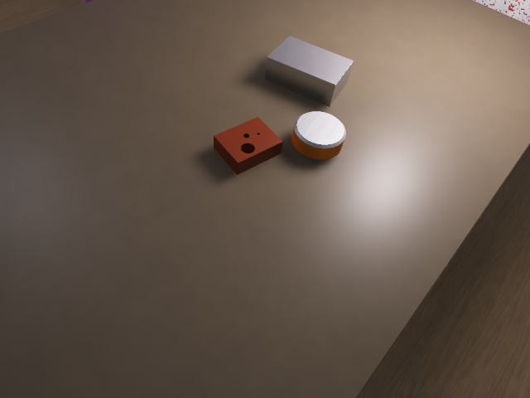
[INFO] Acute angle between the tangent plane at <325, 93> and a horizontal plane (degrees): 90
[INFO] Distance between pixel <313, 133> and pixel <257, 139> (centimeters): 9
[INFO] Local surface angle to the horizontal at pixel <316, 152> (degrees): 90
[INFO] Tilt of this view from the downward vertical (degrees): 37
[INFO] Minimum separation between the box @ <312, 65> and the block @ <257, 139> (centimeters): 13
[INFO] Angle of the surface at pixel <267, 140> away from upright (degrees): 90
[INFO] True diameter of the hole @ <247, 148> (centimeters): 2
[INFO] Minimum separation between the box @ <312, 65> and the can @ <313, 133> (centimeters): 6
